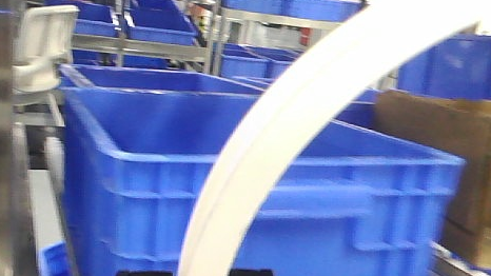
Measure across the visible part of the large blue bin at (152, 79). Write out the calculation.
Real size ≈ 35.3 cm
Edge pixels: (63, 75), (250, 85)
Apparent size = √((250 − 63)² + (85 − 75)²) = 187 px
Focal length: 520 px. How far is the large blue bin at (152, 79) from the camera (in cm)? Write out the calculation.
Distance = focal length × real size / apparent size = 520 × 35.3 / 187 = 98.2 cm
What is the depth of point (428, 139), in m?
0.76
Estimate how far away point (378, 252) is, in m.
0.47
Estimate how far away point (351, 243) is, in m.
0.46
